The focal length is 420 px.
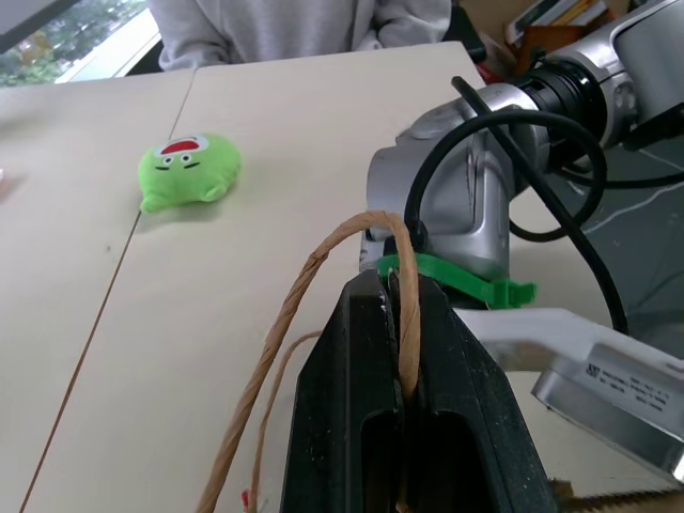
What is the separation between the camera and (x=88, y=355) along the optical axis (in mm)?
304

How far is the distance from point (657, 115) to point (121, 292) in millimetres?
389

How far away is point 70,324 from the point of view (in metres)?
0.32

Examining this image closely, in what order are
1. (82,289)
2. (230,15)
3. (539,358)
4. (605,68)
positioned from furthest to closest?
(230,15) > (82,289) > (605,68) > (539,358)

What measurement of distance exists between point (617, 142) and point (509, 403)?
0.822ft

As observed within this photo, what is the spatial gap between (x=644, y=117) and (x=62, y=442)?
1.324ft

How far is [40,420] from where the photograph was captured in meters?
0.27

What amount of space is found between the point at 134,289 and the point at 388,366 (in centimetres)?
32.9

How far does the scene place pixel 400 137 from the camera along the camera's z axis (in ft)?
0.70

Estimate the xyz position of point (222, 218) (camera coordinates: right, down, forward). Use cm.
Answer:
(-10.9, -3.7, 39.2)

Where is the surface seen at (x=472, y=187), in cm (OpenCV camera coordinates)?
(5.4, -2.9, 17.2)

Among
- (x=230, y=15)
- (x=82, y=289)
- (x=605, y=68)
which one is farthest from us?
(x=230, y=15)

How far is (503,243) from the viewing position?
0.557 ft

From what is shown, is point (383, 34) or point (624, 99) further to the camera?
point (383, 34)

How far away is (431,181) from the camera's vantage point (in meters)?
0.18

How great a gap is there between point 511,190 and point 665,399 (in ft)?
0.38

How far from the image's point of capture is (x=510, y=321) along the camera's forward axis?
12.6 centimetres

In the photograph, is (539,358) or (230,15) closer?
(539,358)

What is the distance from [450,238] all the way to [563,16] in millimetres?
1407

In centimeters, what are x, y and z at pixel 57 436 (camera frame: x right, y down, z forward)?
(-18.0, 11.4, 26.5)

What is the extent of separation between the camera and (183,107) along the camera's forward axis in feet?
1.79

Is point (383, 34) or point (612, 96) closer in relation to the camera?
point (612, 96)

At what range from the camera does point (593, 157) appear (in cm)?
19.7
